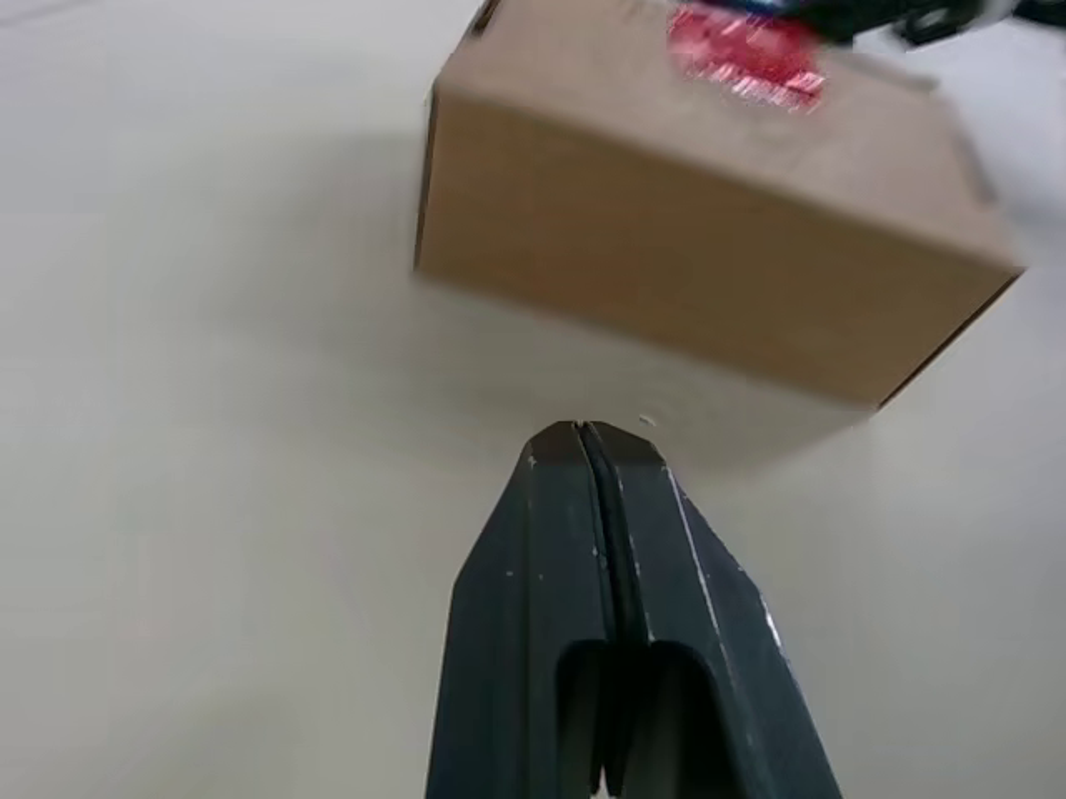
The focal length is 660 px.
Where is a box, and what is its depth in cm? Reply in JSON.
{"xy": [816, 248], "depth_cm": 17.3}
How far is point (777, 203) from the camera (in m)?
0.17
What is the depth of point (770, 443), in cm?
19.9
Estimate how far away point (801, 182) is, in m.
0.17
